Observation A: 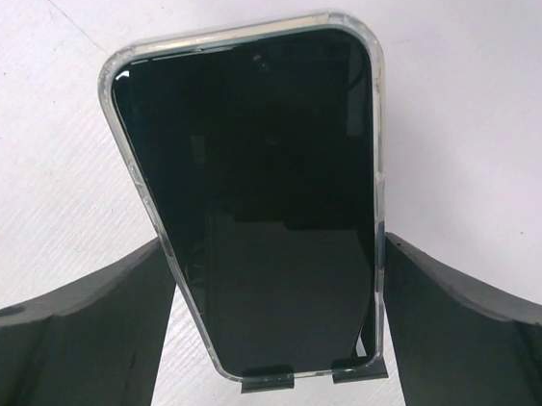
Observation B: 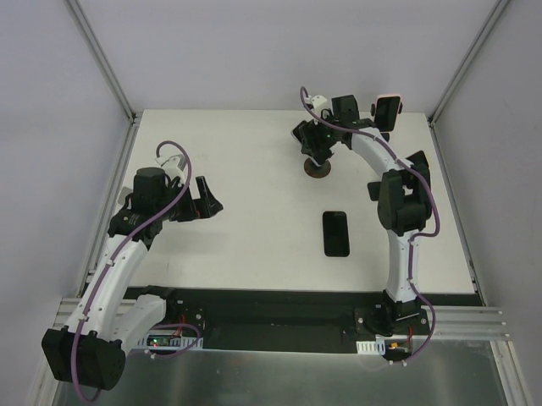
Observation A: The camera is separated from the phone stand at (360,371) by 16.8 centimetres.
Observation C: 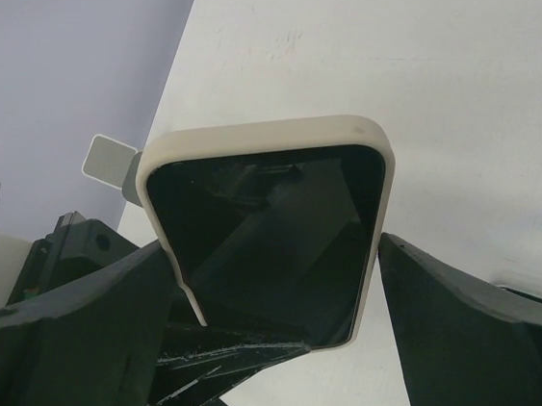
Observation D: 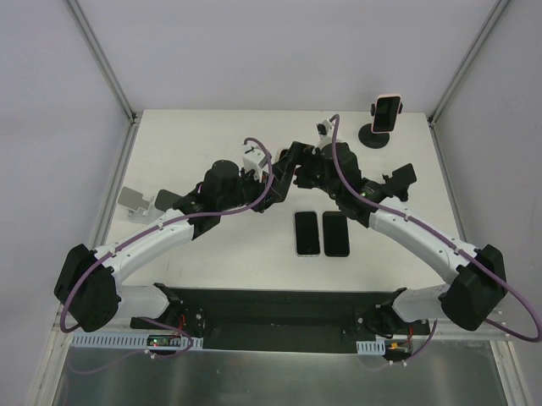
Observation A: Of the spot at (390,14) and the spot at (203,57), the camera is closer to the spot at (203,57).
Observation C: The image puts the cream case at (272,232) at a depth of 12.4 centimetres.
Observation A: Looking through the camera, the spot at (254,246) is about 13.1 centimetres away.
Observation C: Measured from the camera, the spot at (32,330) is 6.5 centimetres away.
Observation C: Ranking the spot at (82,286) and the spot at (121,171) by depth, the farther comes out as the spot at (121,171).
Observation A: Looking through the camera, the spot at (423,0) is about 23.4 centimetres away.
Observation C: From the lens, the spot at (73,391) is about 7.7 centimetres away.
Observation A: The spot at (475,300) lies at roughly 8.2 centimetres from the camera.
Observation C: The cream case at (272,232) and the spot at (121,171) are 47.8 centimetres apart.
